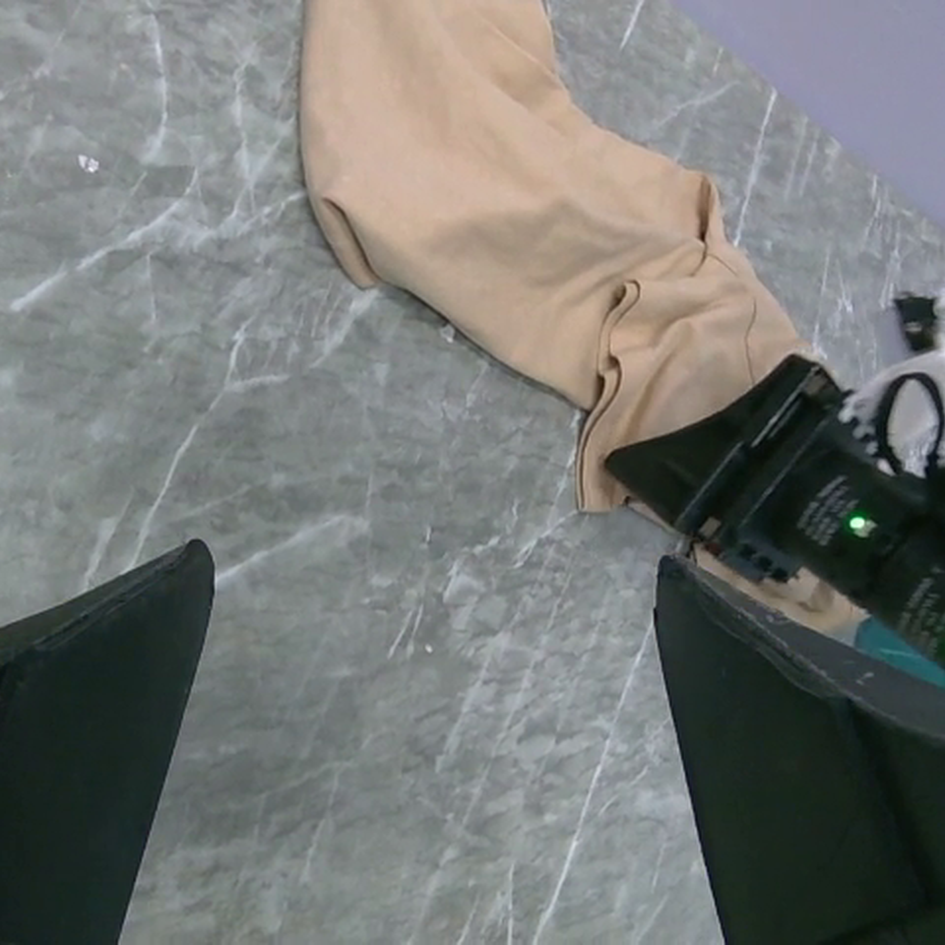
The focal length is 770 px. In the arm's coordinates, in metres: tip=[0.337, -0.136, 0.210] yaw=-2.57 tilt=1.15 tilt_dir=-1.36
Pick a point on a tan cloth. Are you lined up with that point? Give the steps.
Tan cloth: pixel (461, 186)
Spot straight below the gripper: (146, 576)
Offset right in the image ≈ 0.118 m
Offset up in the image ≈ 0.186 m
Image right, in the arm's axes = (cos(yaw), sin(yaw)) = (cos(-2.57), sin(-2.57)) = (-0.841, -0.541)
Image up, in the arm's axes = (-sin(yaw), cos(yaw)) = (0.541, -0.841)
Move = offset right × image right + offset up × image up = 0.118 × (-0.841, -0.541) + 0.186 × (0.541, -0.841) = (0.001, -0.220) m
Goal = tip + move = (0.337, -0.136) + (0.001, -0.220) = (0.338, -0.356) m
Distance to move = √(0.001² + (-0.220)²) = 0.220 m
Lined up (within 0.02 m)? 0.220 ≥ 0.02, so no
